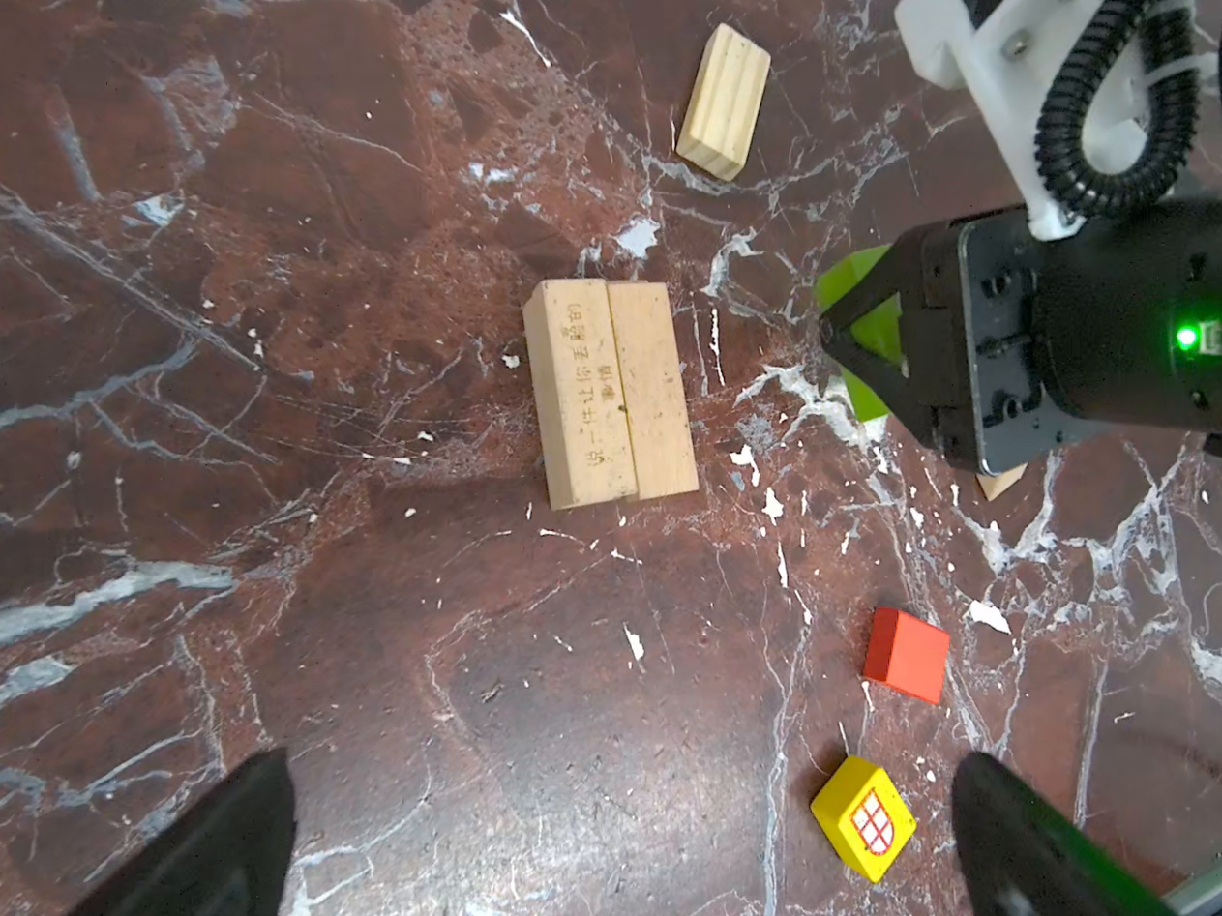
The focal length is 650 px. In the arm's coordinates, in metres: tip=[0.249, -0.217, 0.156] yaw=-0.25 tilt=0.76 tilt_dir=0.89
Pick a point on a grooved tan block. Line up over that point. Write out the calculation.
Grooved tan block: pixel (732, 73)
Spot straight below the gripper: (462, 665)
Gap right in the image ≈ 0.106 m
Gap up in the image ≈ 0.239 m
Image right, in the arm's axes = (cos(yaw), sin(yaw)) = (cos(-0.25), sin(-0.25)) = (0.969, -0.247)
Image up, in the arm's axes = (-sin(yaw), cos(yaw)) = (0.247, 0.969)
Move = gap right × image right + gap up × image up = 0.106 × (0.969, -0.247) + 0.239 × (0.247, 0.969) = (0.162, 0.205) m
Target = tip + move = (0.249, -0.217) + (0.162, 0.205) = (0.411, -0.012) m
Distance to move = √(0.162² + 0.205²) = 0.261 m
Lined up to begin with (within 0.02 m)? 0.261 ≥ 0.02, so no
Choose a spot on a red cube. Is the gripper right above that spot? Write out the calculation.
Red cube: pixel (907, 661)
Spot straight below the gripper: (462, 665)
Gap right in the image ≈ 0.187 m
Gap up in the image ≈ -0.006 m
Image right, in the arm's axes = (cos(yaw), sin(yaw)) = (cos(-0.25), sin(-0.25)) = (0.969, -0.247)
Image up, in the arm's axes = (-sin(yaw), cos(yaw)) = (0.247, 0.969)
Move = gap right × image right + gap up × image up = 0.187 × (0.969, -0.247) + (-0.006) × (0.247, 0.969) = (0.180, -0.052) m
Target = tip + move = (0.249, -0.217) + (0.180, -0.052) = (0.429, -0.269) m
Distance to move = √(0.180² + (-0.052)²) = 0.187 m
Lined up (within 0.02 m)? 0.187 ≥ 0.02, so no
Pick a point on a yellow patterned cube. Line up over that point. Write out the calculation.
Yellow patterned cube: pixel (868, 822)
Spot straight below the gripper: (462, 665)
Gap right in the image ≈ 0.159 m
Gap up in the image ≈ -0.061 m
Image right, in the arm's axes = (cos(yaw), sin(yaw)) = (cos(-0.25), sin(-0.25)) = (0.969, -0.247)
Image up, in the arm's axes = (-sin(yaw), cos(yaw)) = (0.247, 0.969)
Move = gap right × image right + gap up × image up = 0.159 × (0.969, -0.247) + (-0.061) × (0.247, 0.969) = (0.139, -0.098) m
Target = tip + move = (0.249, -0.217) + (0.139, -0.098) = (0.388, -0.315) m
Distance to move = √(0.139² + (-0.098)²) = 0.170 m
Lined up to begin with (within 0.02 m)? 0.170 ≥ 0.02, so no
